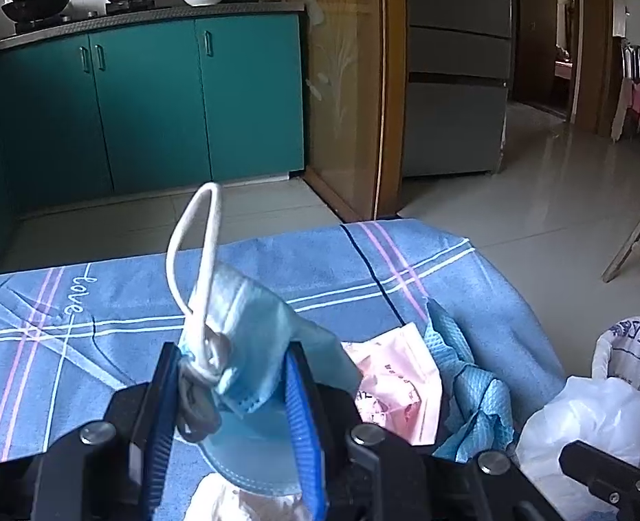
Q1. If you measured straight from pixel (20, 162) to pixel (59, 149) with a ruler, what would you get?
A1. 178 millimetres

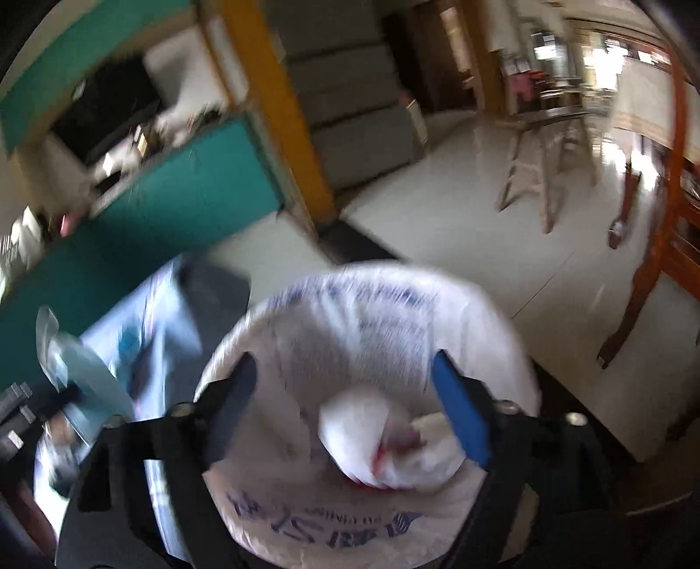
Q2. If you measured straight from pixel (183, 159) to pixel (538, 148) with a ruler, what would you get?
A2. 1856 millimetres

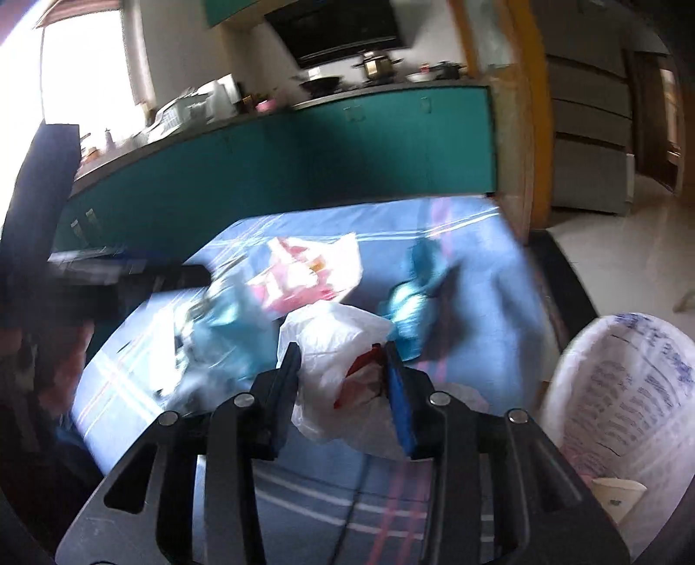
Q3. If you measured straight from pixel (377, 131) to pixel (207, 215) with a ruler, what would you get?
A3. 1135 millimetres

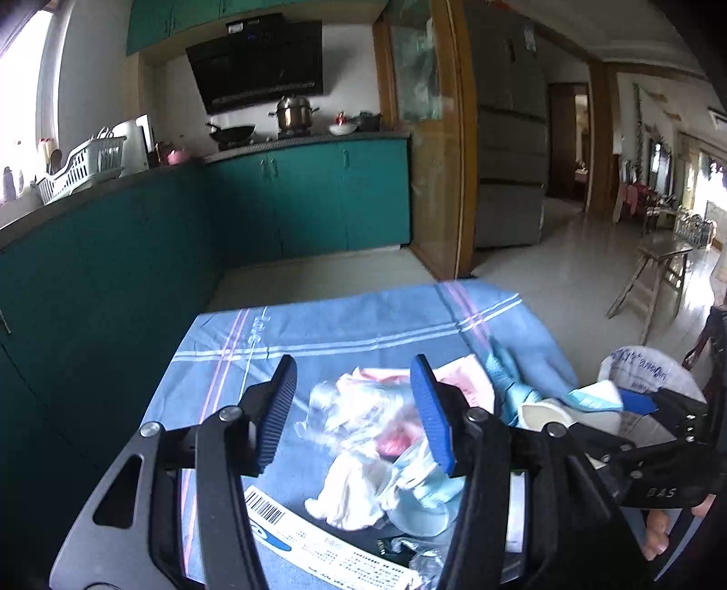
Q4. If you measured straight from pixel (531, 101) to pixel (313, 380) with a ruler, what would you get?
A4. 2098 millimetres

